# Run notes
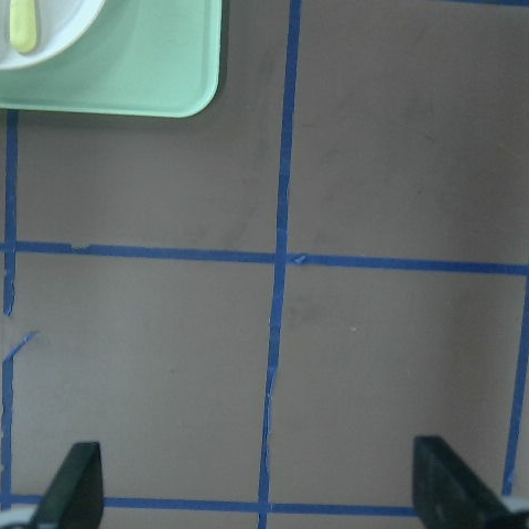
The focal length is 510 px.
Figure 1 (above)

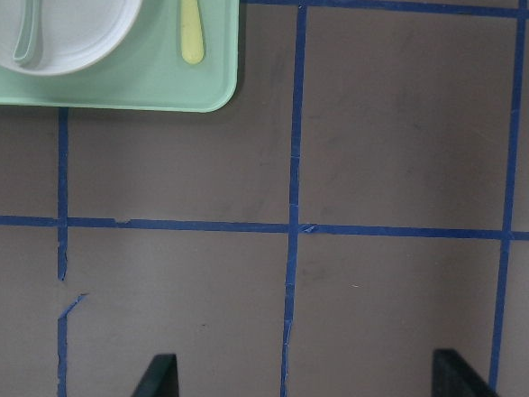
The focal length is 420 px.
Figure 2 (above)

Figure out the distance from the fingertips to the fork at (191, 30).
About 37 cm straight-line.
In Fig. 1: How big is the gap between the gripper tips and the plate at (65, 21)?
About 41 cm.
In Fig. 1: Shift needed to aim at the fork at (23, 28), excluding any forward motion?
Shift it 18 cm left and 23 cm up.
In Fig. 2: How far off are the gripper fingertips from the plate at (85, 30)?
Estimated at 41 cm.
